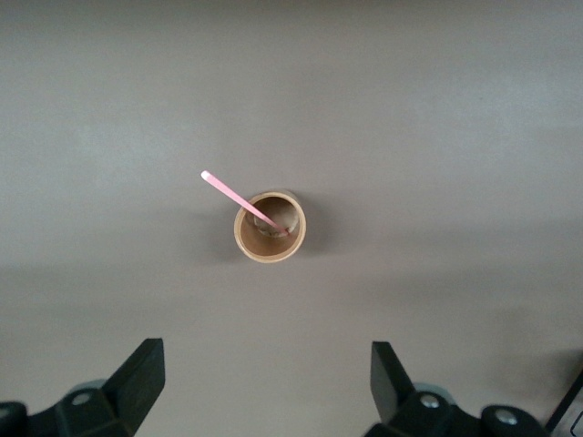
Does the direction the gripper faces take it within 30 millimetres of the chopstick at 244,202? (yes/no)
No
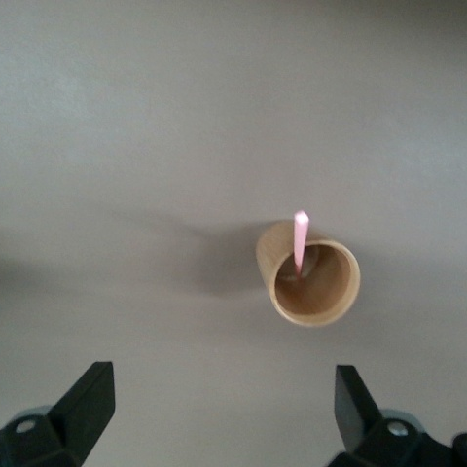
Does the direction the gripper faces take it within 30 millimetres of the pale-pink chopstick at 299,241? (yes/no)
No
